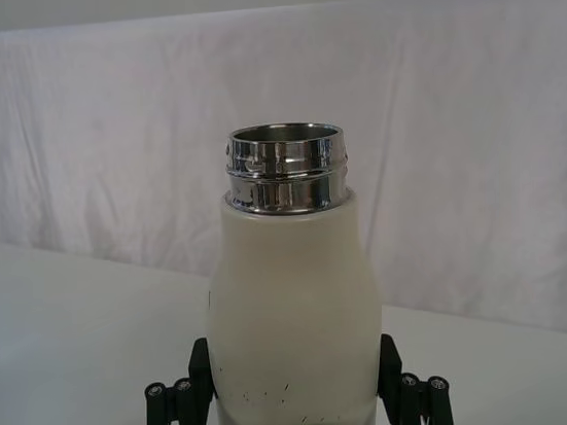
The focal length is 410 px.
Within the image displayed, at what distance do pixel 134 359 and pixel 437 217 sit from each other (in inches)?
13.45

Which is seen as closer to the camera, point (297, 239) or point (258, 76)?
point (297, 239)

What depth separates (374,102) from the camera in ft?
1.414

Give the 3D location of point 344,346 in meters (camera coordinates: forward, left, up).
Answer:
(0.139, -0.021, -0.046)

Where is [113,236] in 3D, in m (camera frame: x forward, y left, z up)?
(0.630, 0.266, -0.037)

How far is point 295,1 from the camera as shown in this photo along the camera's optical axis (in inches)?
26.27

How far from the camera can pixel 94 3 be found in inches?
31.63

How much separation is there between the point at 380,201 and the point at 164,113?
11.67 inches

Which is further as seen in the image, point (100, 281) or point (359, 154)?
point (100, 281)

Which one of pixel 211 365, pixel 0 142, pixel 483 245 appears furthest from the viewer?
pixel 0 142

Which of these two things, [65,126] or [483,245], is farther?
[65,126]

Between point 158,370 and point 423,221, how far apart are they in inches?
12.28

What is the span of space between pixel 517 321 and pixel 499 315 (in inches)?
0.75

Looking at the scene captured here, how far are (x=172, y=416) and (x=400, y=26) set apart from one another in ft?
1.295

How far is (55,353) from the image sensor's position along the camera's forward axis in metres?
0.376

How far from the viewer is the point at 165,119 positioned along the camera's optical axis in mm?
529

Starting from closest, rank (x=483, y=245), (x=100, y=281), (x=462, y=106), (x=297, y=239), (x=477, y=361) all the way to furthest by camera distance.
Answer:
(x=297, y=239) < (x=477, y=361) < (x=462, y=106) < (x=483, y=245) < (x=100, y=281)

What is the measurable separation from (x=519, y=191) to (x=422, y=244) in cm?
11.1

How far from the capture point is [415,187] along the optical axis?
0.445 metres

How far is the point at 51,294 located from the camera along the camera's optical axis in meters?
0.475

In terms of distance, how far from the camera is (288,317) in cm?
13.3

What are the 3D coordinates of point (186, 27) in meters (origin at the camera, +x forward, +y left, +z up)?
(0.481, 0.115, 0.221)

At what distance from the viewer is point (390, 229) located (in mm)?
470
